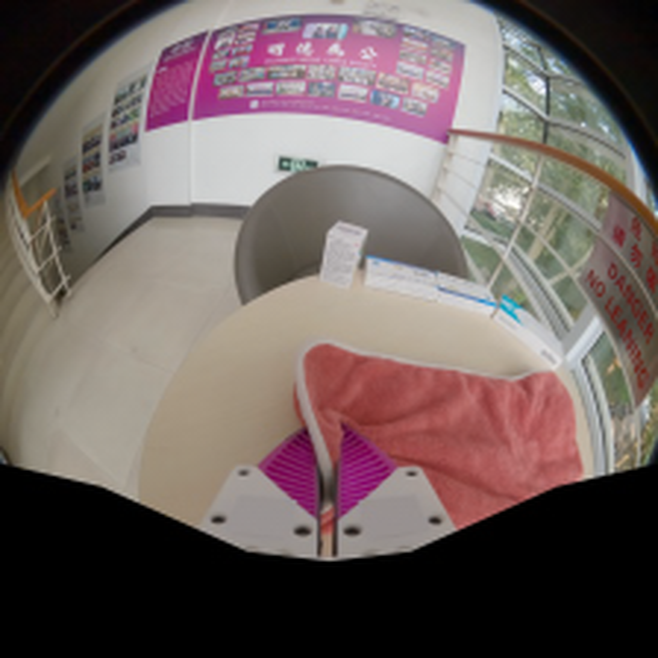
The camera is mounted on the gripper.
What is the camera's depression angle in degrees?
44 degrees

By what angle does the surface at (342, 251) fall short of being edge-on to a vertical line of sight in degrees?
2 degrees

